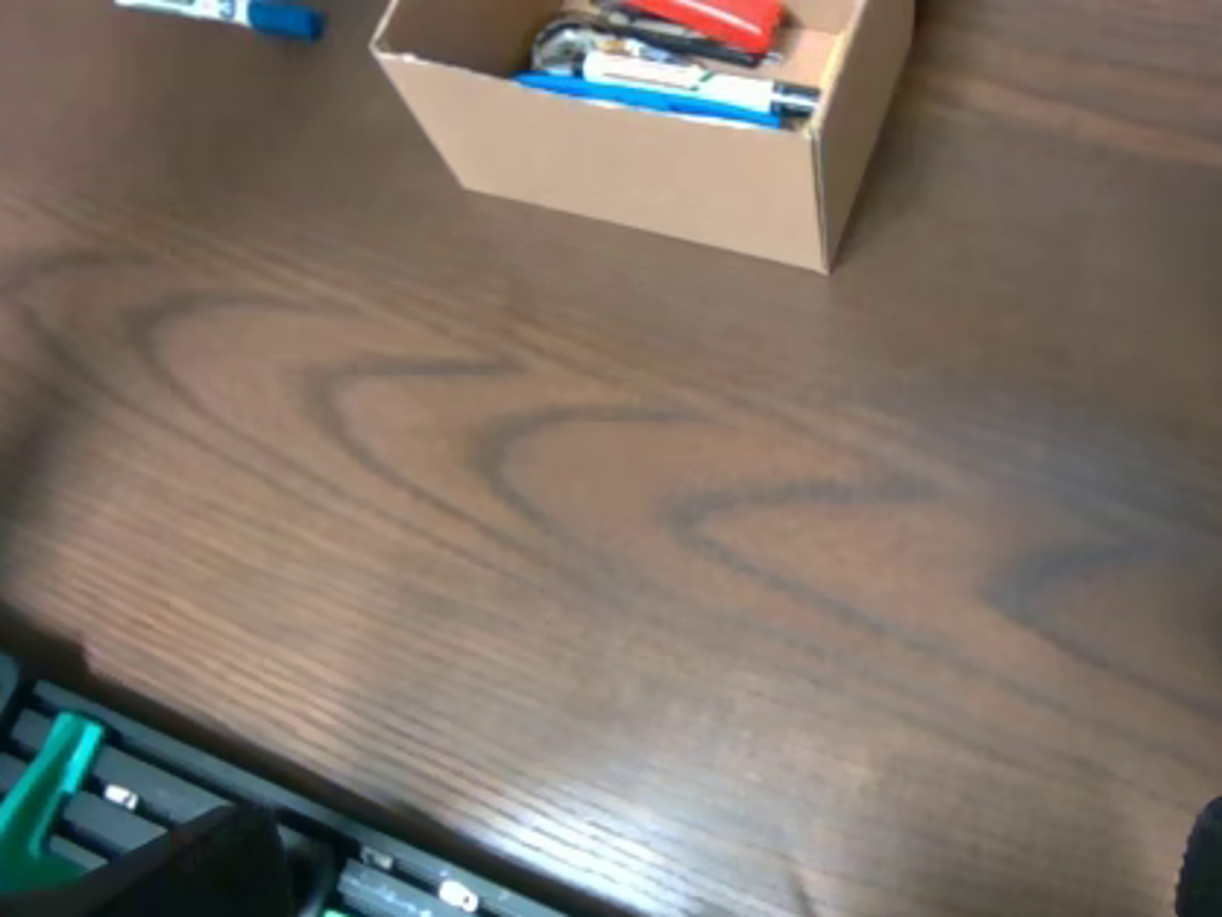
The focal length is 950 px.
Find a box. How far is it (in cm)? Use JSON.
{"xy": [737, 188], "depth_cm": 38.9}
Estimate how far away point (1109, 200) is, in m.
0.424
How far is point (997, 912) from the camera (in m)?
0.351
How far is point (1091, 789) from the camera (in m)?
0.359
